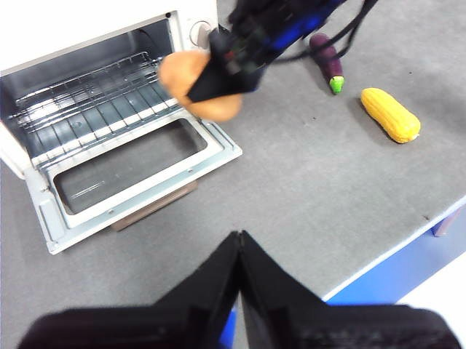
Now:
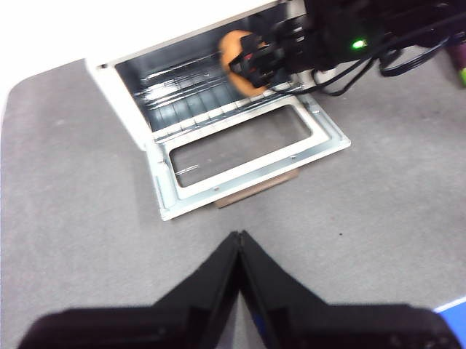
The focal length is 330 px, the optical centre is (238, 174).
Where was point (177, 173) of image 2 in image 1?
[65, 200]
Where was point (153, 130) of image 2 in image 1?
[32, 156]
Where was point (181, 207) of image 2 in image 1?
[73, 237]
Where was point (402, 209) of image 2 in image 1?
[293, 207]
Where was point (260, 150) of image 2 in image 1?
[157, 166]
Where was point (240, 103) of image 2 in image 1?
[129, 120]
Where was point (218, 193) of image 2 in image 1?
[114, 216]
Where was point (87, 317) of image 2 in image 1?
on the gripper
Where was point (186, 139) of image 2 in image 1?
[73, 162]
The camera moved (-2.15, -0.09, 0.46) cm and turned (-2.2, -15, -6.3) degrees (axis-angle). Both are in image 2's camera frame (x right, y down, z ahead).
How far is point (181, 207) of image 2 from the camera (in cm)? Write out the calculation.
Match in image 1: (73, 237)
Lens distortion: small
Without the rotation = (73, 237) rotated by (2.2, 15, 6.3) degrees = (166, 207)
Disparity in x = 166 - 181 = -15 px
Pixels from centre = 166 - 238 = -72 px
Depth = (focal length × move right - pixels from centre × move ahead) / disparity = (330 × (-2.15) - (-72) × 0.46) / (-15) = (-709.5 - (-33.12)) / (-15) = -676.38 / (-15) = 45.1 cm
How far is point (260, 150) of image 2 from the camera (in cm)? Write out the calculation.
Match in image 1: (157, 166)
Lens distortion: small
Without the rotation = (157, 166) rotated by (2.2, 15, 6.3) degrees = (247, 150)
Disparity in x = 247 - 260 = -13 px
Pixels from centre = 247 - 238 = 9 px
Depth = (focal length × move right - pixels from centre × move ahead) / disparity = (330 × (-2.15) - 9 × 0.46) / (-13) = (-709.5 - 4.14) / (-13) = -713.64 / (-13) = 54.9 cm
